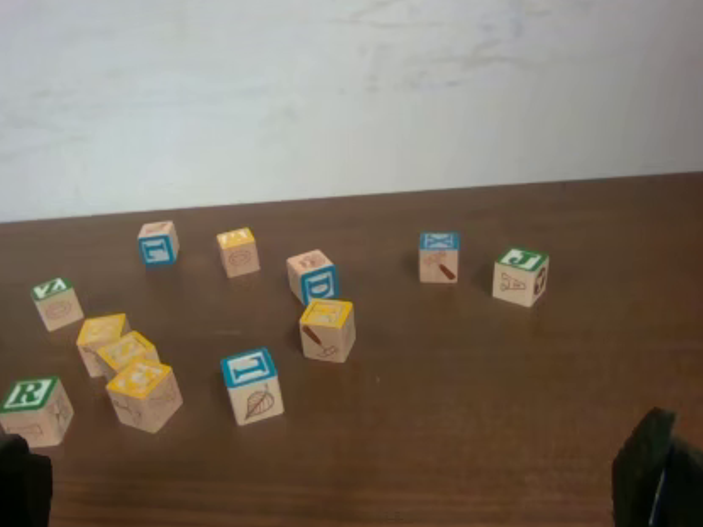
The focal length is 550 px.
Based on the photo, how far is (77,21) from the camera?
1.783 feet

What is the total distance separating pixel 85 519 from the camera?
28.0 cm

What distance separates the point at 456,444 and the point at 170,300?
0.275 metres

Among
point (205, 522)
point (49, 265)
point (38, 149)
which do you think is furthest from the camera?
point (38, 149)

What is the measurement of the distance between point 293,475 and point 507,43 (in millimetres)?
461

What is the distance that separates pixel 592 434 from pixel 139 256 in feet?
1.412

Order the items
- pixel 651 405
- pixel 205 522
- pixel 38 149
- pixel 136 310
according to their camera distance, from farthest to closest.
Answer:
1. pixel 38 149
2. pixel 136 310
3. pixel 651 405
4. pixel 205 522

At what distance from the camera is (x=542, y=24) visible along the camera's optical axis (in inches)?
21.66

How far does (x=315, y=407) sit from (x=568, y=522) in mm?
150

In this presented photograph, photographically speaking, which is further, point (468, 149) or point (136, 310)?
point (468, 149)

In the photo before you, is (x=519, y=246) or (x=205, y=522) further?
(x=519, y=246)

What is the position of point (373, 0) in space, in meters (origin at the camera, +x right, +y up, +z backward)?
(0.020, 0.255, -0.538)

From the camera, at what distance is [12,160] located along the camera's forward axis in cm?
61.8

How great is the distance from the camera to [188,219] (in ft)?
2.026

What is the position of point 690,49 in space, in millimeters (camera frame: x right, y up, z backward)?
(327, 207, -563)

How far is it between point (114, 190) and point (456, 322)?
1.457ft

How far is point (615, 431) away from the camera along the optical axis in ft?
1.041

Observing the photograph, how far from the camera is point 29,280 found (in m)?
0.519

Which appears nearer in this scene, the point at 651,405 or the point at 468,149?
the point at 651,405

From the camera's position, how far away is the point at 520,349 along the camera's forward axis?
38.2 cm

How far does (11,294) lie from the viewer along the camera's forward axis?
498mm

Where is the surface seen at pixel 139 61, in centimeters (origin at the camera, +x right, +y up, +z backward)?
(-22.5, 21.4, -56.5)

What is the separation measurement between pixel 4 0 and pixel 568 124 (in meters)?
0.599
